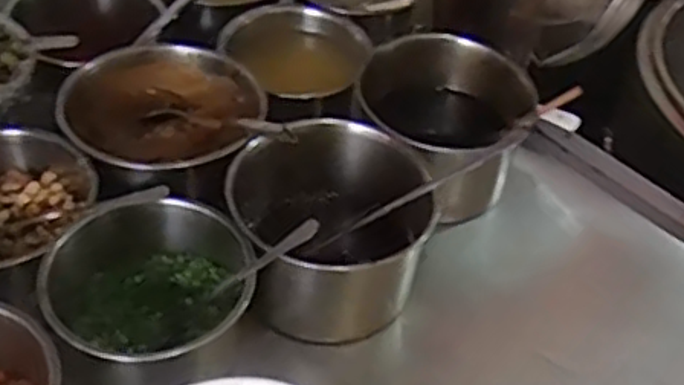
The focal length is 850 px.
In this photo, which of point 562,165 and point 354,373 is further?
point 562,165

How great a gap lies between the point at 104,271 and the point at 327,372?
0.188 meters

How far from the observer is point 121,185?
26.16 inches

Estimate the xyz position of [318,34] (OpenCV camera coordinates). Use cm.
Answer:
(-2.2, -15.1, 82.5)

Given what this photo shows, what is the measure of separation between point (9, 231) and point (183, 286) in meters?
0.142

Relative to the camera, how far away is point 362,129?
690 millimetres

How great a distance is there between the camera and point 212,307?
0.622 m

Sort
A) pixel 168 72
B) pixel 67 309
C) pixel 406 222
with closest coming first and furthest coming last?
1. pixel 67 309
2. pixel 406 222
3. pixel 168 72

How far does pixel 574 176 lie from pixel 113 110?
17.20 inches

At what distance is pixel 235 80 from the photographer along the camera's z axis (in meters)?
0.751

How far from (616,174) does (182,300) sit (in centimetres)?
42.5

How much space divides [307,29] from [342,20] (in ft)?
0.115

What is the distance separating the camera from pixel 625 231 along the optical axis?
79.8cm

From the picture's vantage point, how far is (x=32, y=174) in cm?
69.6

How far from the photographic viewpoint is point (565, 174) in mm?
838

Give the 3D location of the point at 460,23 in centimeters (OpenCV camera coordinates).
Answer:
(18.2, -25.9, 130.0)

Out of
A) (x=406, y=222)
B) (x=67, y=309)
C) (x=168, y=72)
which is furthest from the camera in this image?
(x=168, y=72)

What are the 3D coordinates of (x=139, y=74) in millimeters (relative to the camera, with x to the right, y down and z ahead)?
(-178, -105, 777)

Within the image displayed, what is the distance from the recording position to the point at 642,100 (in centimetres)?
89.1

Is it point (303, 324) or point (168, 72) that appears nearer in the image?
point (303, 324)

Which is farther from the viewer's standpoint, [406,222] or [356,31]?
[356,31]

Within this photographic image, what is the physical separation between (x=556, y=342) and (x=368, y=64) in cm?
29.0

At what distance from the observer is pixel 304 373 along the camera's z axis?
676 millimetres
